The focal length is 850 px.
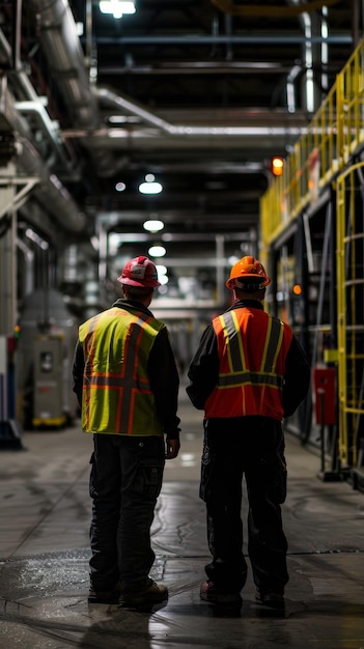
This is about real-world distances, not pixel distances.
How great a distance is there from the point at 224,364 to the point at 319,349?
27.7 ft

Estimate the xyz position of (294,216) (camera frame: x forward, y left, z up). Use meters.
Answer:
(14.59, -1.93, 1.86)

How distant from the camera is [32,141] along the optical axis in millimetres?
15906

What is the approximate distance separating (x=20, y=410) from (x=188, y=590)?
1165cm

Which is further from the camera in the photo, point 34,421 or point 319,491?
point 34,421

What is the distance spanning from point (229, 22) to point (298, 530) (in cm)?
1349

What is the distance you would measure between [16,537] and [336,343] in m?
4.81

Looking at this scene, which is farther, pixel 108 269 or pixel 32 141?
pixel 108 269

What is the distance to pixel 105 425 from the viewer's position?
479 centimetres

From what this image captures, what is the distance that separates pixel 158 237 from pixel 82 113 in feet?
47.5

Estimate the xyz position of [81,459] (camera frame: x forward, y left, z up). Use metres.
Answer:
(11.95, 1.42, -1.91)

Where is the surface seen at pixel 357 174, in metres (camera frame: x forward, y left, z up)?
(9.90, -2.04, 1.75)

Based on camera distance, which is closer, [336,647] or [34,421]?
[336,647]

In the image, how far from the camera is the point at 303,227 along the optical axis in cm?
1329

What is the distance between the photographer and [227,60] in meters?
17.7

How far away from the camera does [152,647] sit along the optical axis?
13.4ft

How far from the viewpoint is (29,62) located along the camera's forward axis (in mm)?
14188

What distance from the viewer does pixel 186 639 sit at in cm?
421

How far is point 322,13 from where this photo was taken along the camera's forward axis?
16609 mm

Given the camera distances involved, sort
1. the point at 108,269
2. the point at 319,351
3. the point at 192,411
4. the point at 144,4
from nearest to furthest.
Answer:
the point at 319,351
the point at 144,4
the point at 192,411
the point at 108,269

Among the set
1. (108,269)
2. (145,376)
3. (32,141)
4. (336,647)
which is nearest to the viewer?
(336,647)

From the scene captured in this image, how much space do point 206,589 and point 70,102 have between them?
12494 millimetres

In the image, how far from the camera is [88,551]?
6.19 meters
